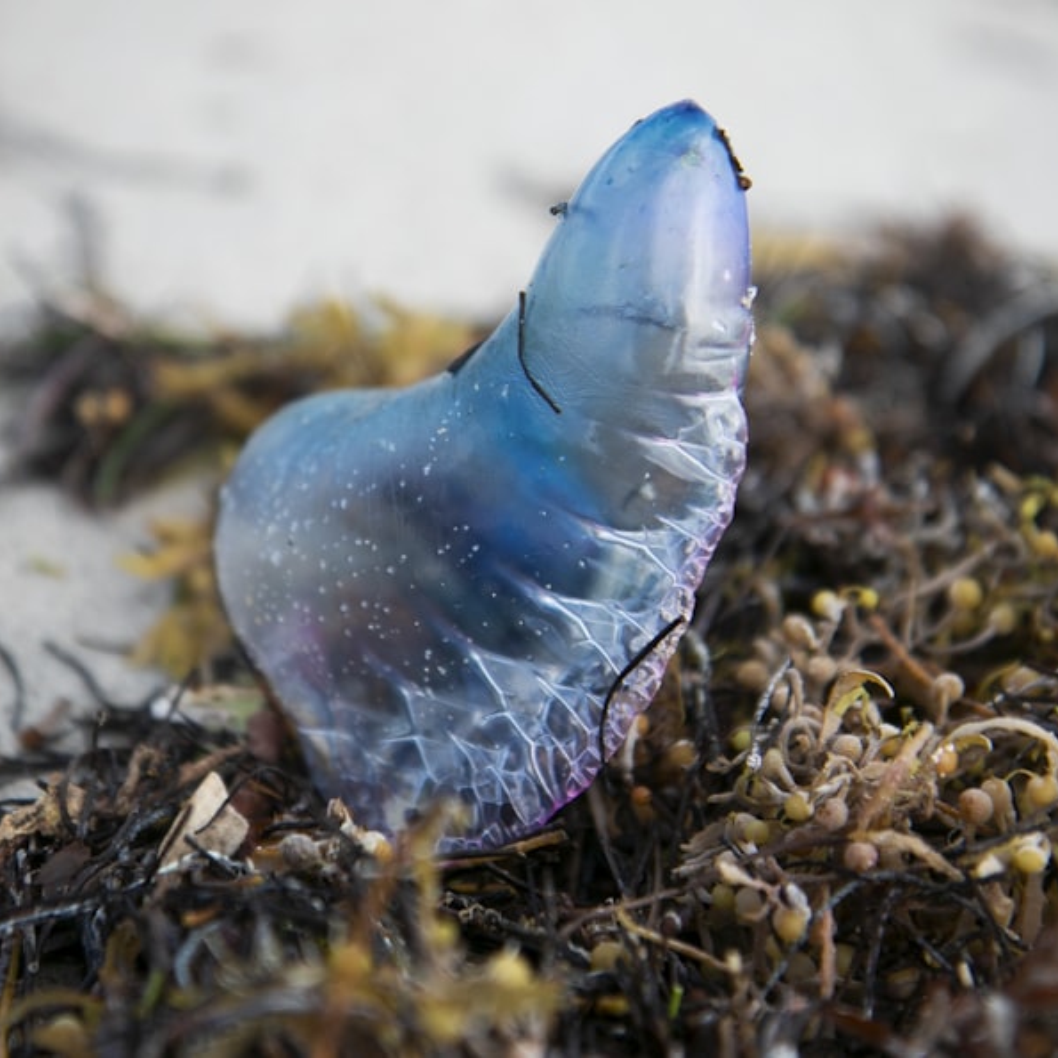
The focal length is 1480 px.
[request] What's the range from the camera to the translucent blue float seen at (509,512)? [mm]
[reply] 194 mm
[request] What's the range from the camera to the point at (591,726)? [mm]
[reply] 200 mm
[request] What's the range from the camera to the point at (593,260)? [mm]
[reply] 184 mm
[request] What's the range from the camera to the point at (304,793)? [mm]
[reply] 216 mm
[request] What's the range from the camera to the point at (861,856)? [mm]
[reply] 182 mm
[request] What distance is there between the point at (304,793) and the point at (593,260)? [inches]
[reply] 4 in
